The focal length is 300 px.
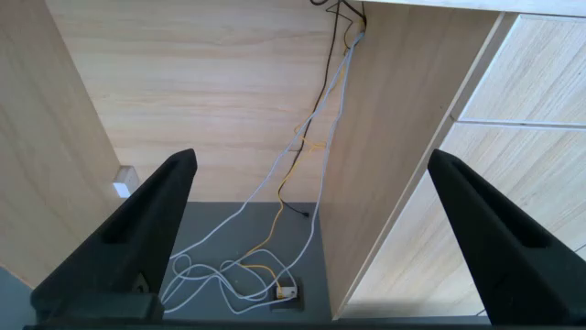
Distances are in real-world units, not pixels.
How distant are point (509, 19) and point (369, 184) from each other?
17.08 inches

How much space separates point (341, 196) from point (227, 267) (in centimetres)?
48.6

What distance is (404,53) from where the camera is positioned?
0.548 metres

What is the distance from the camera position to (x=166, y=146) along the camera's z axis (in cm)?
106.2

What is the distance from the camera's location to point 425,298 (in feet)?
2.739

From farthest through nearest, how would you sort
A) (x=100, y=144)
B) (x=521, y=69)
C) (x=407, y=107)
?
1. (x=100, y=144)
2. (x=407, y=107)
3. (x=521, y=69)

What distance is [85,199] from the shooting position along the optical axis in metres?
0.898

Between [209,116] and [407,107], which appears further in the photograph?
[209,116]

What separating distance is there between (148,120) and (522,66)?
95.8cm

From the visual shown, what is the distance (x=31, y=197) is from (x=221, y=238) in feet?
1.944

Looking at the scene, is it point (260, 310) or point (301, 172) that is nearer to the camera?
point (260, 310)

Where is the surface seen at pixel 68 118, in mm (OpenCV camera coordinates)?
(-596, -145, 820)

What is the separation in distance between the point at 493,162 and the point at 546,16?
20.5 cm

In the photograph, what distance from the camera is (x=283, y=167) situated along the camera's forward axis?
3.747ft

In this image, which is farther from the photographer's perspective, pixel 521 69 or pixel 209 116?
pixel 209 116

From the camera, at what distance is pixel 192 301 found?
103.7 cm

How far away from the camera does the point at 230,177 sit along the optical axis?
118.0 centimetres

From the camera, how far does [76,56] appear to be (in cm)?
83.0

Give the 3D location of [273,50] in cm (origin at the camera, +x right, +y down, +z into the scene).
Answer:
(-5.6, -33.0, 83.5)

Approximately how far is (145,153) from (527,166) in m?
1.063

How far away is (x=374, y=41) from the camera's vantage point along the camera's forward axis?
69.7 cm

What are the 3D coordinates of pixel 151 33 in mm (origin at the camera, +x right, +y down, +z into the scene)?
(-365, -359, 794)

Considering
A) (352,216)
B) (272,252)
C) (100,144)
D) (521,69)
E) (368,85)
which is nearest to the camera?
(521,69)
